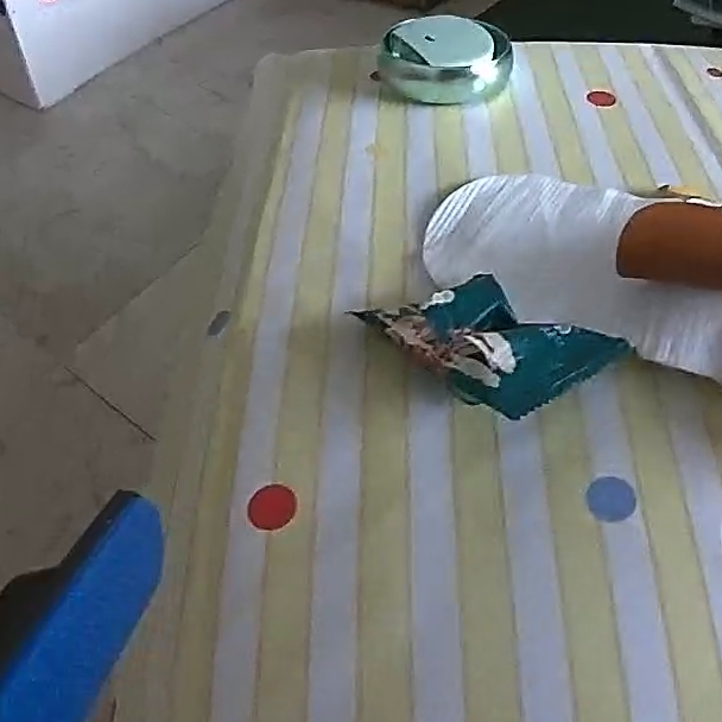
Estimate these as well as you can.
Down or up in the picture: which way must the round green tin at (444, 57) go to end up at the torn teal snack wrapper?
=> Down
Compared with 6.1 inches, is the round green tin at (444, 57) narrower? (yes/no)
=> Yes
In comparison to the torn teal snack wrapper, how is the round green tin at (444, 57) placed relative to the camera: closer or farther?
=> Farther
